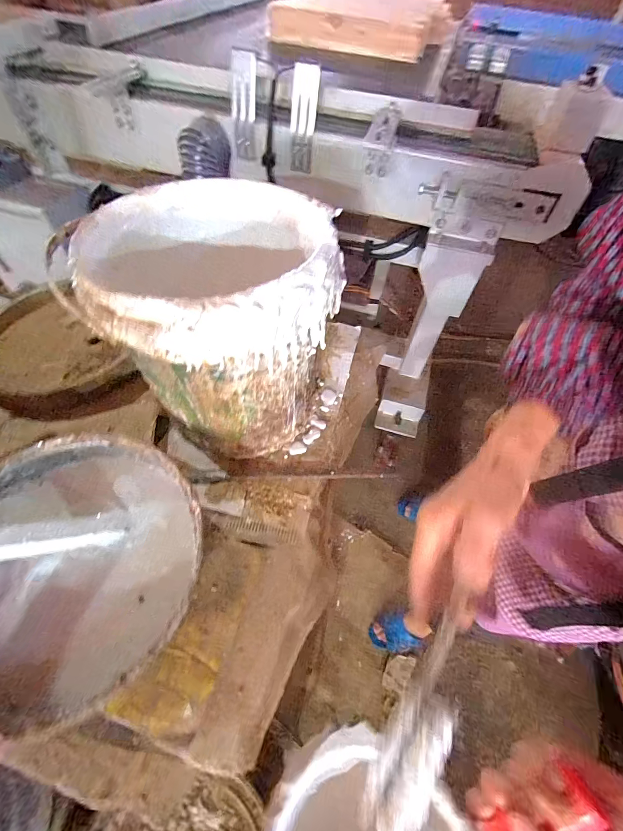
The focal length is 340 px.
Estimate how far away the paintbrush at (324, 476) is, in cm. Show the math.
Edge pixels: (189, 477), (397, 477)
Real size across the line of sight ≈ 29.4 cm
Size in pixels = 397 - 189 = 208 px
Depth = focal length × real size / size in pixels = 340 × 29.4 / 208 = 48.1 cm
